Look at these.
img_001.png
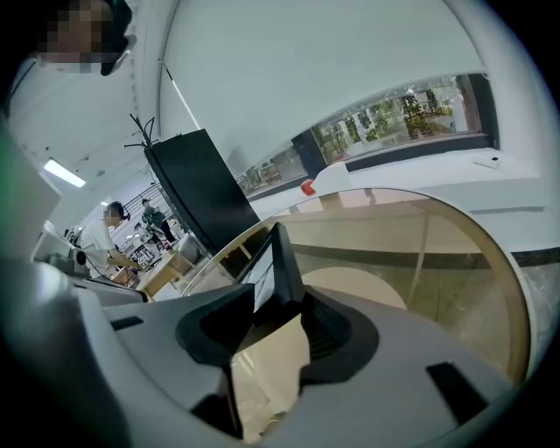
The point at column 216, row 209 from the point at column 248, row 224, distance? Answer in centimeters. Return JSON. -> {"answer_cm": 23.2}
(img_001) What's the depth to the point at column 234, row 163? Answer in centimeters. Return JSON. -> {"answer_cm": 103.9}
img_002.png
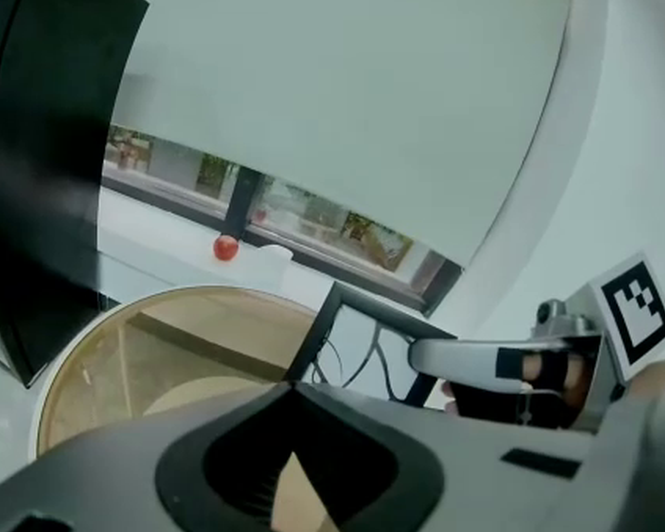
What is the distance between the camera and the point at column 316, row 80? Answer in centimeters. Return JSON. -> {"answer_cm": 61.3}
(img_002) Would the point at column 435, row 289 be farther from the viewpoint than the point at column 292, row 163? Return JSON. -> {"answer": true}
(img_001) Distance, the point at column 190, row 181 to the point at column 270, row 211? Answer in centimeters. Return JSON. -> {"answer_cm": 49.1}
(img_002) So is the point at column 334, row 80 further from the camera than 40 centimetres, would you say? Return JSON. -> {"answer": true}
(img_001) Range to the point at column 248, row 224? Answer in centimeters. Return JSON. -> {"answer_cm": 88.3}
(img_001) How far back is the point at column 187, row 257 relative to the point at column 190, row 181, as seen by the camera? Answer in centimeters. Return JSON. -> {"answer_cm": 115.4}
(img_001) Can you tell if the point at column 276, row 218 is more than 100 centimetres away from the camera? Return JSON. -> {"answer": false}
